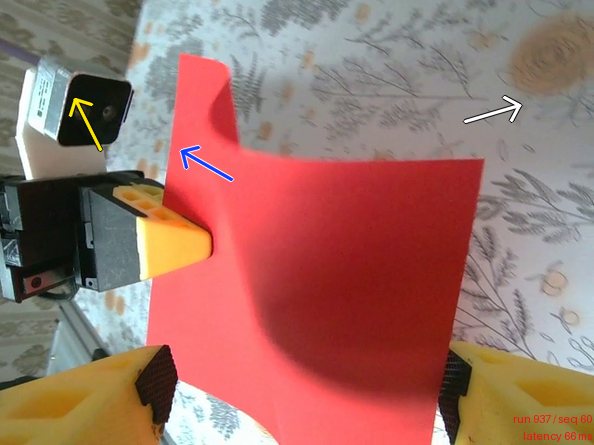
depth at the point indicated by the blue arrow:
19.4 cm
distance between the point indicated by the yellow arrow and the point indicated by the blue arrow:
5.9 cm
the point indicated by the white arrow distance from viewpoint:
21.6 cm
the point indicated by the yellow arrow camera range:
18.4 cm
